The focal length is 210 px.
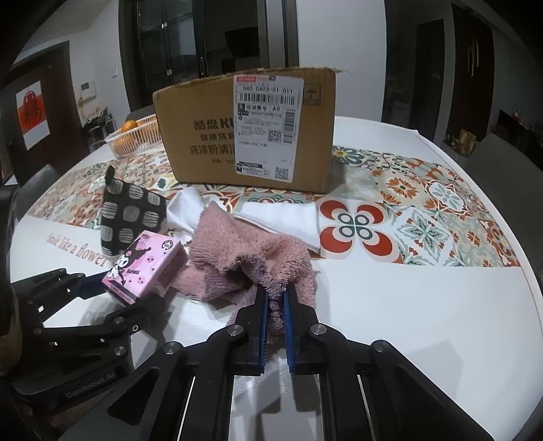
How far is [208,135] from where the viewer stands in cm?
22.5

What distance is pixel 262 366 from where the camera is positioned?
0.065 m

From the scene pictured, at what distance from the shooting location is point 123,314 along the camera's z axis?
9.9 centimetres

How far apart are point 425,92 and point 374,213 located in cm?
321.6

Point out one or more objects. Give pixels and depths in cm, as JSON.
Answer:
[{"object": "tabletop", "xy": [407, 305], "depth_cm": 13.8}]

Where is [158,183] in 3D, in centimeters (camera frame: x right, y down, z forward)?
(-19.4, -8.4, 30.7)

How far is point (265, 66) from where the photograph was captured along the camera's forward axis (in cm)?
123.9

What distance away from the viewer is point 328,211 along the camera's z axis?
22.6 centimetres

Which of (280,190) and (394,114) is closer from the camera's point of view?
(280,190)

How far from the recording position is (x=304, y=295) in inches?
4.91

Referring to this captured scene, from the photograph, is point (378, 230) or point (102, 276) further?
point (378, 230)

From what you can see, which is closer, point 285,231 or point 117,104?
point 285,231

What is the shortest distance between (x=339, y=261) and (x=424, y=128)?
125.48 inches

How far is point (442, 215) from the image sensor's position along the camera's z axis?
0.214 metres

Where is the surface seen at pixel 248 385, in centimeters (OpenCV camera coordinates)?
(-1.7, 9.7, 10.7)

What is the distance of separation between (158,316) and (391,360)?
0.535 ft

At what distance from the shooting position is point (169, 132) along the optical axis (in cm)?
23.0

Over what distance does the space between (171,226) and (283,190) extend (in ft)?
0.467
